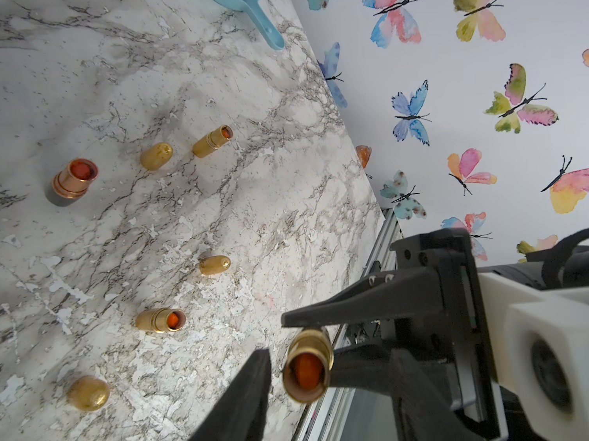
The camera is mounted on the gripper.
The gripper's remaining advance to be level with the gold cap at (157, 156) is 0.190 metres.
As shown by the wrist cam, the gripper reaches the gold cap at (157, 156) in aim by moving up.
I need to move sideways to line up with the gold cap at (157, 156), and the move is 0.168 metres left.
